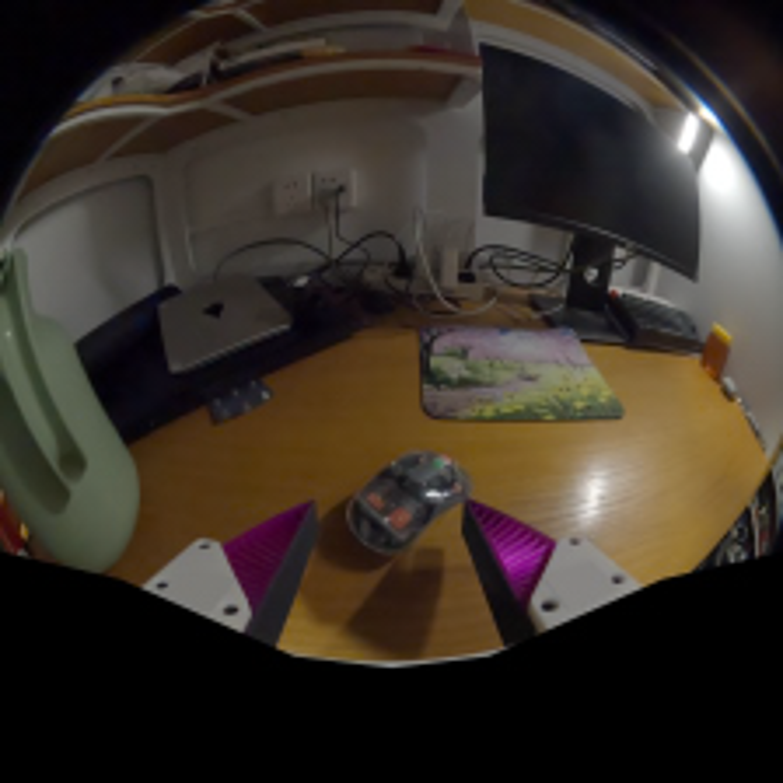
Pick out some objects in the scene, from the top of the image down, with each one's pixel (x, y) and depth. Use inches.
white wall socket: [323, 183]; 19.7 in
white wall socket: [291, 194]; 20.0 in
black cable: [529, 260]; 24.7 in
colorful mouse pad: [466, 372]; 14.5 in

